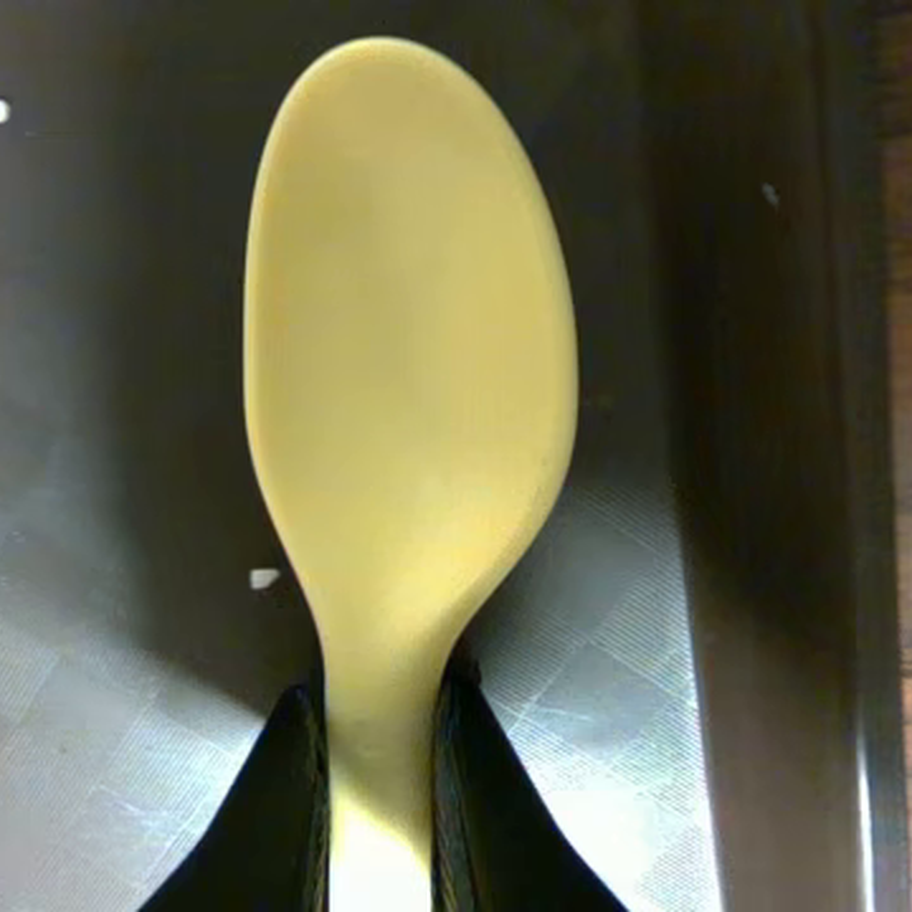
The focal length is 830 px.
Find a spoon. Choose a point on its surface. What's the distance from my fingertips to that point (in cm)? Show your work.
Where the fingertips would meet: at (360, 754), depth ≈ 9.5 cm
Spoon: at (411, 353), depth ≈ 7.9 cm
Forward = object depth − fingertip depth = 7.9 − 9.5 = -1.6 cm
Right of the fingertips ≈ 0.5 cm
Down from the fingertips ≈ -4.4 cm
Straight-line distance = √(forward² + right² + down²) = √((-1.6)² + 0.5² + (-4.4)²) = 4.7 cm
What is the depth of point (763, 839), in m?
0.097
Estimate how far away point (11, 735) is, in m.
0.103
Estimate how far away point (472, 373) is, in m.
0.079
